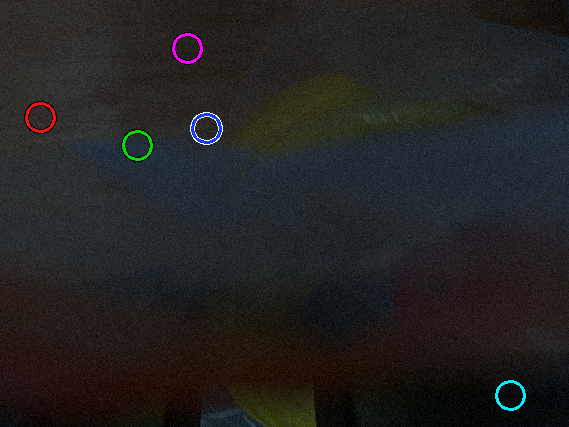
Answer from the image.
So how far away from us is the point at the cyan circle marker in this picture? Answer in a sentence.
Looking through the camera, the point at the cyan circle marker is about 32 mm away.

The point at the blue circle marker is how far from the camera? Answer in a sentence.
The distance between the lens and the point at the blue circle marker is 232 mm.

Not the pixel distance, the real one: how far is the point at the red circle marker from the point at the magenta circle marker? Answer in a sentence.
The straight-line distance between the point at the red circle marker and the point at the magenta circle marker is 89 mm.

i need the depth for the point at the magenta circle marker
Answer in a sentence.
The point at the magenta circle marker appears at a camera distance of 211 mm.

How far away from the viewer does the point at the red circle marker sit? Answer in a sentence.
Measured from the camera, the point at the red circle marker is 203 mm away.

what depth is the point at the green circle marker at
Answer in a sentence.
The distance between the lens and the point at the green circle marker is 223 mm.

